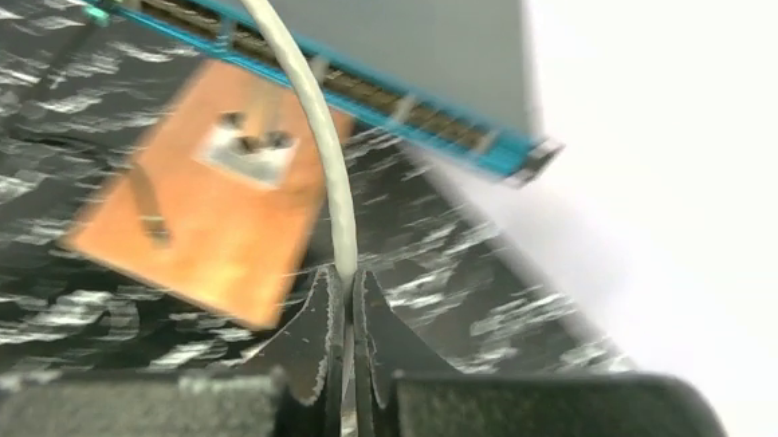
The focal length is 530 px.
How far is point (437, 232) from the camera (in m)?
0.751
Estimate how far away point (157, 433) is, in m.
0.032
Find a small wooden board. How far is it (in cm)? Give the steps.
Location: (232, 255)
Edges: (137, 152), (313, 227)
Apparent size = sqrt((313 - 137)^2 + (227 - 152)^2) = 191 px
Physical size ≈ 22.9 cm
Depth = focal length * physical size / apparent size = 530 * 22.9 / 191 = 63.5 cm
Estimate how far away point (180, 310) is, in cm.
54.5
